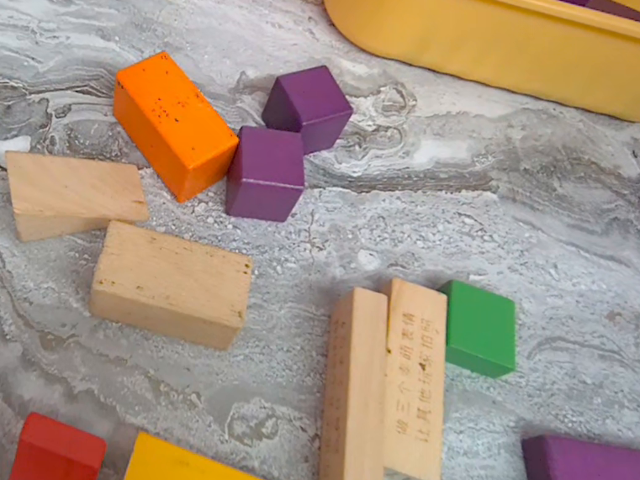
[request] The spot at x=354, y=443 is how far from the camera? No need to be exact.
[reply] 0.22 meters
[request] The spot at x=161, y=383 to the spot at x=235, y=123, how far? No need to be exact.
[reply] 0.13 meters
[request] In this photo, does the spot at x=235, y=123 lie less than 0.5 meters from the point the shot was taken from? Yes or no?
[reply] yes
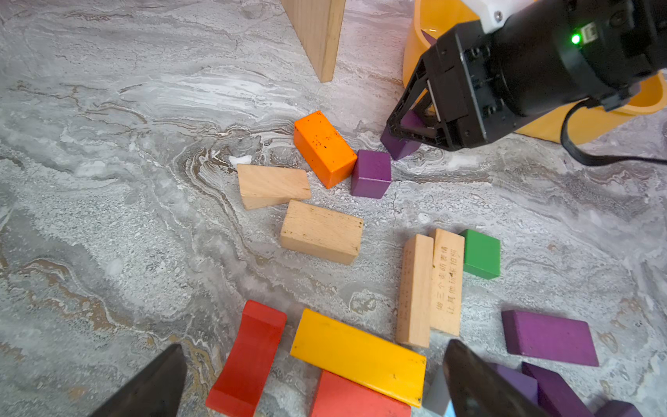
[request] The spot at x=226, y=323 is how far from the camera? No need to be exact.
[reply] 0.19 meters
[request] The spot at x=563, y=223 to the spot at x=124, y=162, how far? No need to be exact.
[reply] 0.42 meters
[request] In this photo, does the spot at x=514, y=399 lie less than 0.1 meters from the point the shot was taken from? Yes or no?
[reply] yes
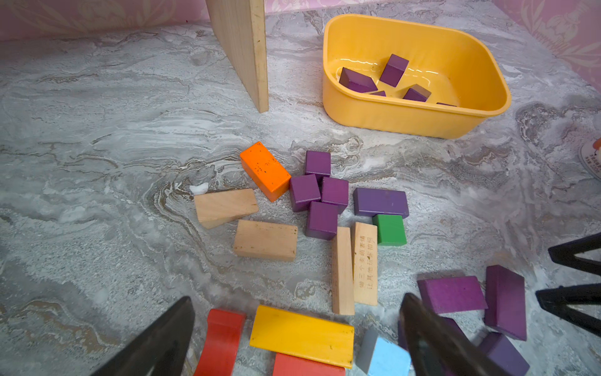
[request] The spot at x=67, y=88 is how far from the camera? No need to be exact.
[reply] 0.30 meters
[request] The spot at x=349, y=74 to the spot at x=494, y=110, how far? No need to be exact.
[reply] 0.20 meters
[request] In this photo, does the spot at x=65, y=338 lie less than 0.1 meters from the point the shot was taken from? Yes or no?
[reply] no
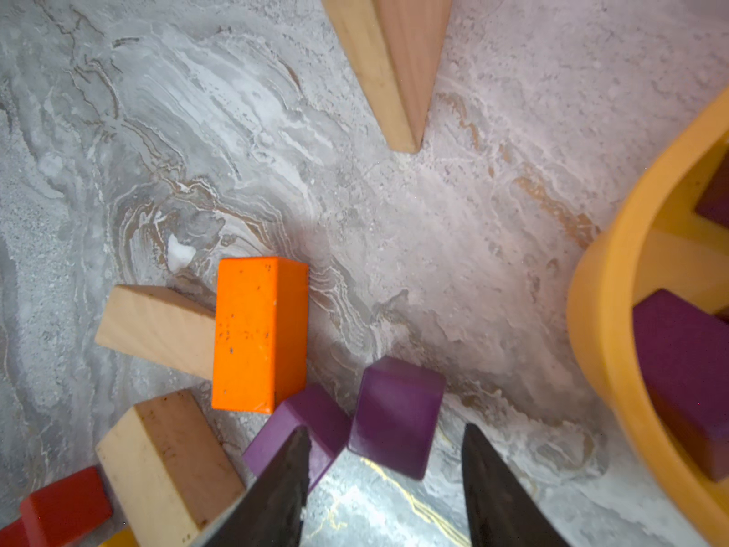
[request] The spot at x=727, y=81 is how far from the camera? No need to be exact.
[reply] 0.11 meters
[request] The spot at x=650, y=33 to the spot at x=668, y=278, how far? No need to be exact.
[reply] 0.10 meters
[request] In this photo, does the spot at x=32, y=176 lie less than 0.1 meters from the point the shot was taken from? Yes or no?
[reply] no
